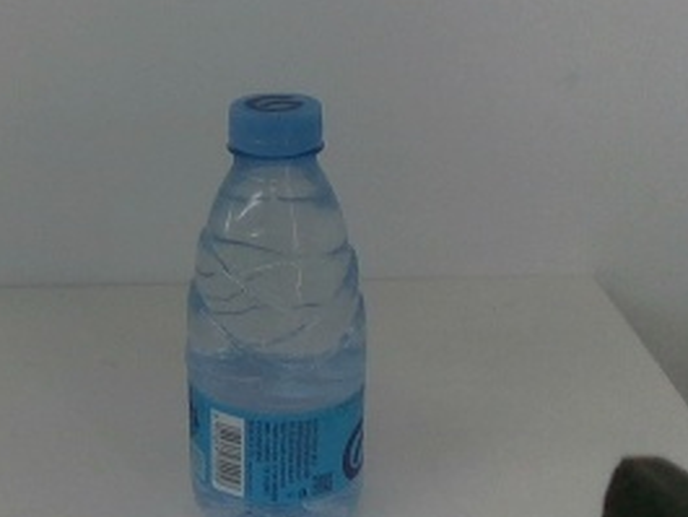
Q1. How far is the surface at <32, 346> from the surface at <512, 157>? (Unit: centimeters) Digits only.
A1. 26.5

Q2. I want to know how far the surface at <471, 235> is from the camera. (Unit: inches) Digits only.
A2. 25.4

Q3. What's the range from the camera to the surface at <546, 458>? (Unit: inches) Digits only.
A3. 19.4

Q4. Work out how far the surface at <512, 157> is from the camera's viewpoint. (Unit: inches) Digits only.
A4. 24.7

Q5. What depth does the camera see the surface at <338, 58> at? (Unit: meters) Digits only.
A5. 0.595

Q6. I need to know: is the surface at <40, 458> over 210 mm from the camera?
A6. yes

